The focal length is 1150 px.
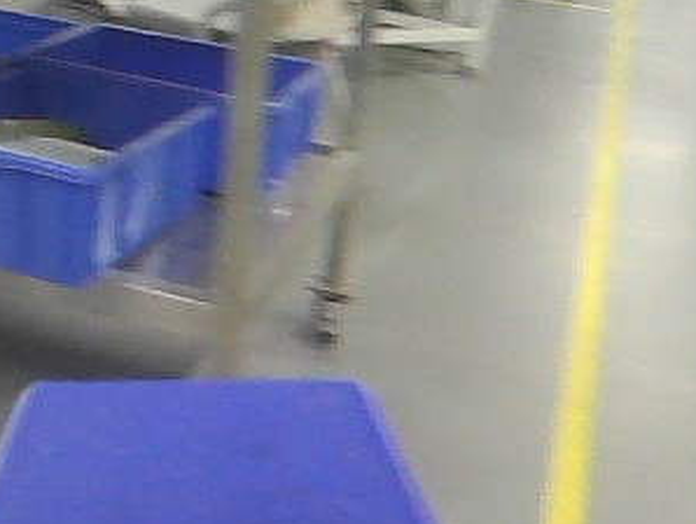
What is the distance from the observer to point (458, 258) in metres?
2.83

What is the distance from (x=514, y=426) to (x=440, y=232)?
2.907 ft

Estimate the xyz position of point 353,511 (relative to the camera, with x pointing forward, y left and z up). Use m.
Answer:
(0.095, -0.001, -0.020)

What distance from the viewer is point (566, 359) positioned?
2429mm

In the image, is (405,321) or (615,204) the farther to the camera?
(615,204)

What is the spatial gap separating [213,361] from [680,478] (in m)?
0.98

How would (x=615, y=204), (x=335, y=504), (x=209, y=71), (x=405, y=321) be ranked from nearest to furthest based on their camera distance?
(x=335, y=504), (x=209, y=71), (x=405, y=321), (x=615, y=204)

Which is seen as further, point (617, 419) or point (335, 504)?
point (617, 419)

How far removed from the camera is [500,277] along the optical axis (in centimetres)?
276.5

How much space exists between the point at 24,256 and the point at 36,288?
0.05 meters

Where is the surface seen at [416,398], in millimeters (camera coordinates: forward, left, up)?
(2184, -128, -256)

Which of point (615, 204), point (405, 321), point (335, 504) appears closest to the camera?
point (335, 504)

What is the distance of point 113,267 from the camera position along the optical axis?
158.4 centimetres

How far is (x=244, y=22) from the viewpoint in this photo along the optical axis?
1.34 m

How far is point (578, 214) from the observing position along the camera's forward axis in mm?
3201

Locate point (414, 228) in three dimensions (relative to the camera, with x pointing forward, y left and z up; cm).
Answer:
(295.2, -16.3, 8.4)

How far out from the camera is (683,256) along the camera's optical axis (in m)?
3.01

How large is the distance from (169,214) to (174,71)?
0.42 m

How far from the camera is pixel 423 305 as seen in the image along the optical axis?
2.56 m

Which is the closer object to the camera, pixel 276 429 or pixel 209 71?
pixel 276 429

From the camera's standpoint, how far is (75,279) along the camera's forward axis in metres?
1.51

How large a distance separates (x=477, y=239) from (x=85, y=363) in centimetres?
120.0

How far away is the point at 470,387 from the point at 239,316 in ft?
2.88
